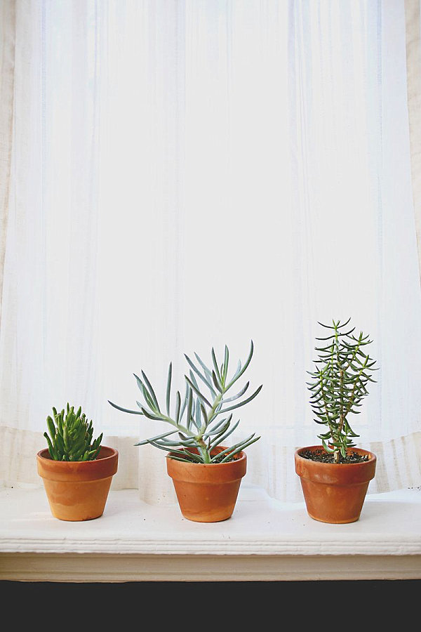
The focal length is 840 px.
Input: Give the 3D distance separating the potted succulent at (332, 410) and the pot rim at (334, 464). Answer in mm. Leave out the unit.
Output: 70
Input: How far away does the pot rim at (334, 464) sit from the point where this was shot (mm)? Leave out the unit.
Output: 1065
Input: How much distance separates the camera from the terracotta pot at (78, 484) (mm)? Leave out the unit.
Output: 1077
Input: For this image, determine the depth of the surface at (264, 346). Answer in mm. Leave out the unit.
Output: 1188
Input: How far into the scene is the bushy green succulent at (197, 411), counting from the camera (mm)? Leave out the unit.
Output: 1109
